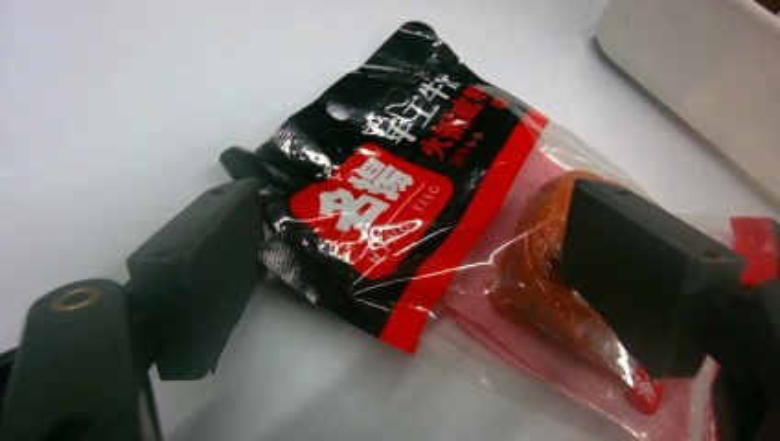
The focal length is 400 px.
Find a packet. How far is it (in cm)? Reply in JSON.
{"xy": [407, 171], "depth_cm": 11.9}
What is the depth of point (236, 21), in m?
0.145
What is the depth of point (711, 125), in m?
0.169
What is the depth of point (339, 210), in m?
0.106
